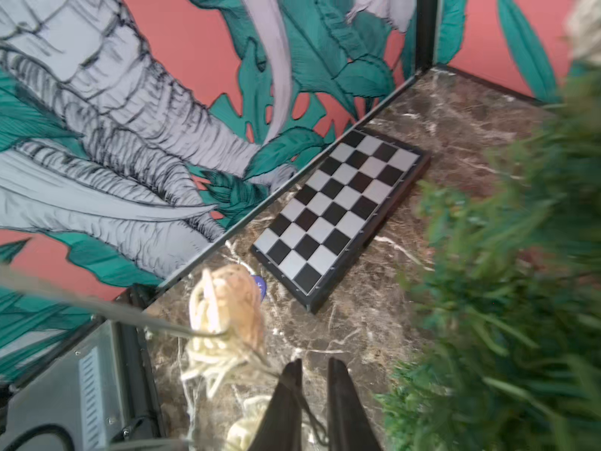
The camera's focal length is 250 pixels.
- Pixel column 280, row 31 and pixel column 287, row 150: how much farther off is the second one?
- Pixel column 287, row 150 sits 0.134m further back.
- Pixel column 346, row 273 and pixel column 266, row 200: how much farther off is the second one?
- Pixel column 266, row 200 sits 0.191m further back.
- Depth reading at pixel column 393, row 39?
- It's about 0.484m away.
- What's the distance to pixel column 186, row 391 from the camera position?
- Pixel column 186, row 391 sits about 0.365m away.
